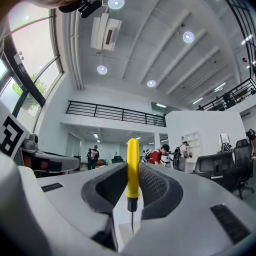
[request] So how far away from us is pixel x=178, y=72 in this picture?
1) 1.8 m
2) 0.4 m
3) 3.8 m
4) 0.8 m
[reply] 3
[request] What is the depth value of pixel x=109, y=72?
1) 14.1 m
2) 7.7 m
3) 4.2 m
4) 2.3 m
[reply] 3
[request] how far away is pixel x=197, y=140 from the camera in this shot
1) 1.7 m
2) 2.5 m
3) 3.8 m
4) 5.7 m
[reply] 2
[request] Pixel x=111, y=69 from pixel x=197, y=140, distance?
1) 13.6 m
2) 20.3 m
3) 6.1 m
4) 9.1 m
[reply] 3
[request] Ranking pixel x=111, y=69 and pixel x=161, y=111 by distance from the camera, which comes out farther?
1) pixel x=161, y=111
2) pixel x=111, y=69
[reply] 1
[request] How far is pixel x=139, y=134 from me, looking through this camera?
1) 2.8 m
2) 5.1 m
[reply] 2
[request] From this vantage point, how far off is pixel x=132, y=83?
1) 5.0 m
2) 0.8 m
3) 1.5 m
4) 2.7 m
[reply] 1
